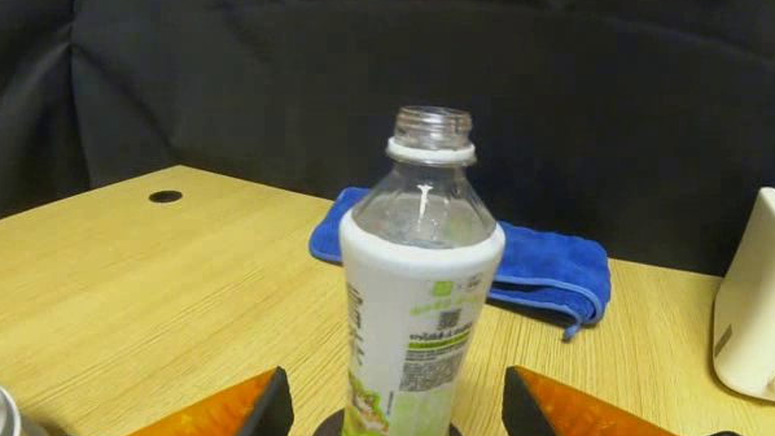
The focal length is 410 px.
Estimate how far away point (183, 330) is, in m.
0.275
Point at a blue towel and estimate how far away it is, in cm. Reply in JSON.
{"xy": [552, 267], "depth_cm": 33.4}
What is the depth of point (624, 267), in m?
0.406
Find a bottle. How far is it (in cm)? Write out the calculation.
Position in the image: (420, 235)
Endpoints: (347, 293), (487, 293)
Apparent size = 487 - 347 = 140 px
Actual size ≈ 4.3 cm
Depth = focal length × actual size / apparent size = 410 × 4.3 / 140 = 12.6 cm
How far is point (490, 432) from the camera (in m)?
0.210
